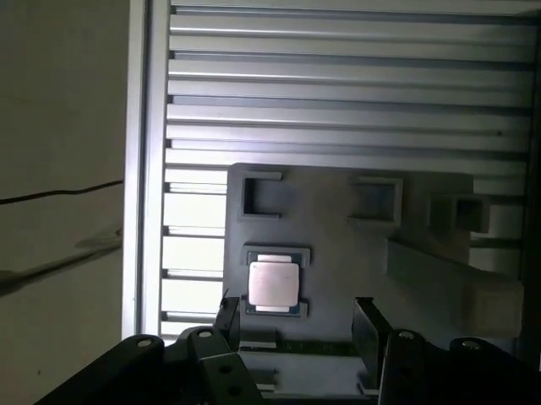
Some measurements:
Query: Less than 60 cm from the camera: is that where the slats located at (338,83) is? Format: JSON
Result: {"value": true}
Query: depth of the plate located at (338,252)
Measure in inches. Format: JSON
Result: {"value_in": 11.6}
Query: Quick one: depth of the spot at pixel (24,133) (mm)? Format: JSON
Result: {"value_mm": 1117}
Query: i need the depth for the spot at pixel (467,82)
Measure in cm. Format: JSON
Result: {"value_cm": 29.4}
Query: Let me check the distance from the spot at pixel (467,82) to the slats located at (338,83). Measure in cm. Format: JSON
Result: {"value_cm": 11.5}
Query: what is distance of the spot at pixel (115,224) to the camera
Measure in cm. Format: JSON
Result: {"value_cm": 112.3}
